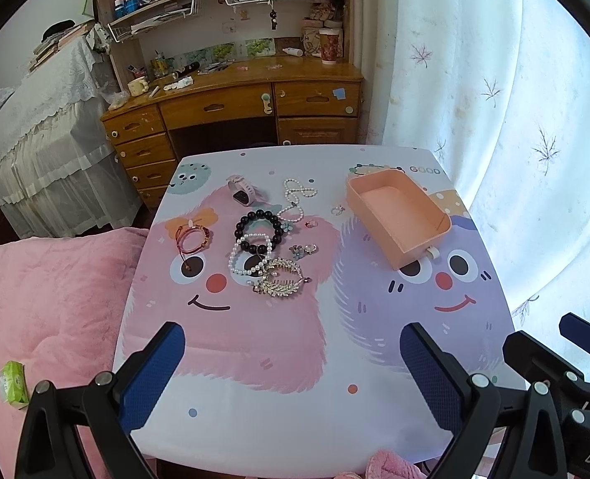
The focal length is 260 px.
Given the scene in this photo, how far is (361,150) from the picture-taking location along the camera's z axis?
23.07 inches

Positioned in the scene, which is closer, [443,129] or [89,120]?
[443,129]

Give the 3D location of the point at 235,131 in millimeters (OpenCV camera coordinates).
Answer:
(-306, -569, 1234)

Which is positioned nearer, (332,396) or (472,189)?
(332,396)

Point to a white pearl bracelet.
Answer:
(247, 258)

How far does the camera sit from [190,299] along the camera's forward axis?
0.37 m

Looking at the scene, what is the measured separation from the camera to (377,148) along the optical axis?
1.943ft

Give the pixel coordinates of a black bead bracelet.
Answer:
(257, 232)

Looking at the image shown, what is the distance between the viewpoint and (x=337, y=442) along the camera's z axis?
23.5 centimetres

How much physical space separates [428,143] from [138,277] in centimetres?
76.2

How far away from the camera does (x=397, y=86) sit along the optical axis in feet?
1.78

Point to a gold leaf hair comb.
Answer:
[280,280]

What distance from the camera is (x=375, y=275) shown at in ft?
1.24

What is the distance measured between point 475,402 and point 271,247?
0.36m

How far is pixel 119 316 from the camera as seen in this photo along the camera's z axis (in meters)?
0.53

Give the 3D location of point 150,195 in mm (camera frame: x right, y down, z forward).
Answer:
(-805, -257, 1256)

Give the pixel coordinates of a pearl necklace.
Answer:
[295,201]

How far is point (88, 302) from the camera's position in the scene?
505mm

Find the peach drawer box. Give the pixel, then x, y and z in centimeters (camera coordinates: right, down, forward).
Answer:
(398, 216), at (19.1, -4.4, 44.5)

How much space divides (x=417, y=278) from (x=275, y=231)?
24.5 cm

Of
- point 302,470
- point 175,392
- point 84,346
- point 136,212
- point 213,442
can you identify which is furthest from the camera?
point 136,212

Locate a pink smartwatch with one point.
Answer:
(241, 191)

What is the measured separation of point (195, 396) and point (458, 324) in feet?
1.29
